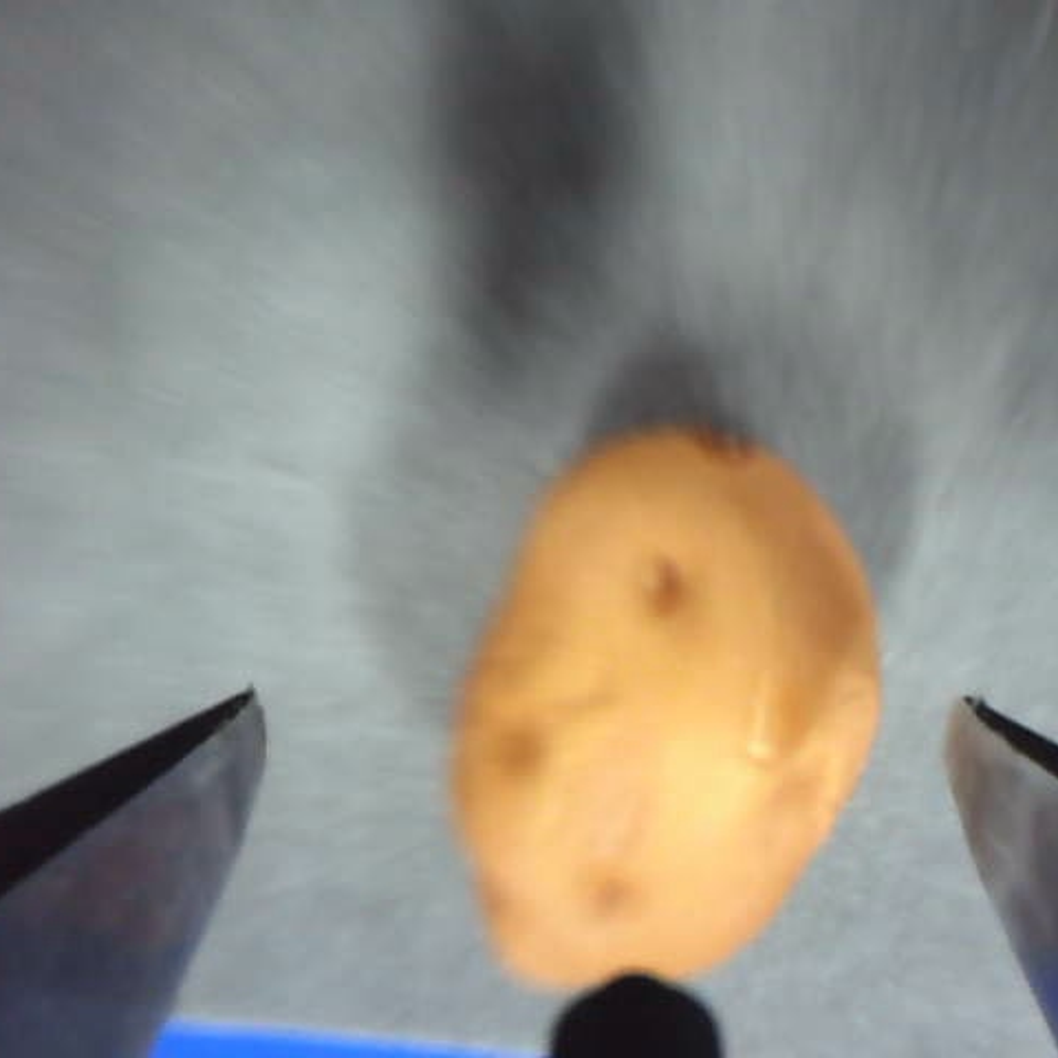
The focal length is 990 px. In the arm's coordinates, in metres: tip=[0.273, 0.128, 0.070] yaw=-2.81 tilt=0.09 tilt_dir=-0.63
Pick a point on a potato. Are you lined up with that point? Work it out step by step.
Potato: pixel (664, 704)
Where the gripper would land: (628, 667)
Gap right in the image ~ 0.005 m
Gap up in the image ~ -0.005 m
Image right, in the arm's axes = (cos(yaw), sin(yaw)) = (cos(-2.81), sin(-2.81)) = (-0.946, -0.326)
Image up, in the arm's axes = (-sin(yaw), cos(yaw)) = (0.326, -0.946)
Move = gap right * image right + gap up * image up = 0.005 * (-0.946, -0.326) + (-0.005) * (0.326, -0.946) = (-0.006, 0.003) m
Goal = tip + move = (0.273, 0.128) + (-0.006, 0.003) = (0.267, 0.131) m
Distance to move = sqrt((-0.006)**2 + 0.003**2) = 0.007 m
Lined up (within 0.02 m)? 0.007 < 0.02, so yes
